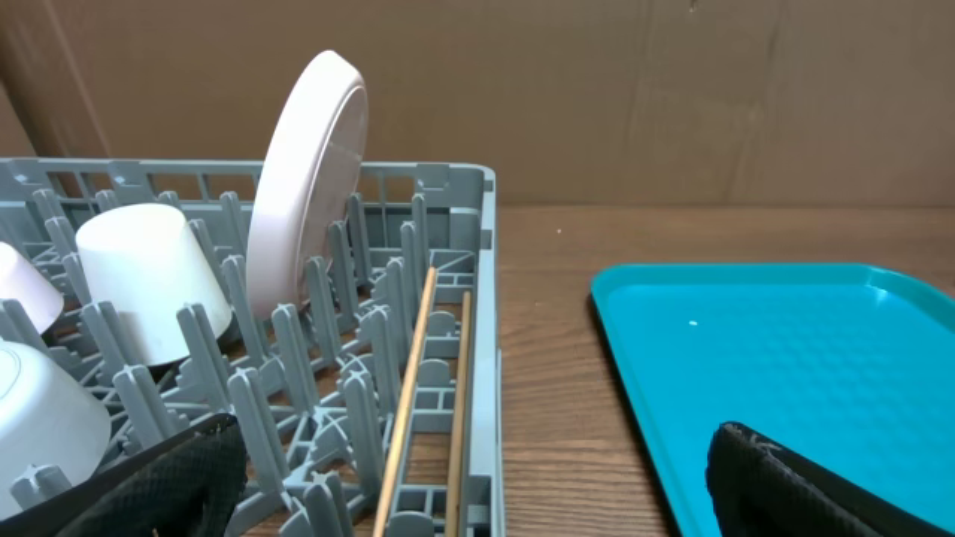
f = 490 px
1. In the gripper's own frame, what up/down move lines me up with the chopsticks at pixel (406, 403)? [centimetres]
The gripper should go 12.0 cm down.
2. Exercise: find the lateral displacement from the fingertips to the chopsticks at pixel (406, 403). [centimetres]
Should be 4.1 cm left.
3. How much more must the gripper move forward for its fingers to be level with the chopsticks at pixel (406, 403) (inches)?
5.8 in along the approach axis.
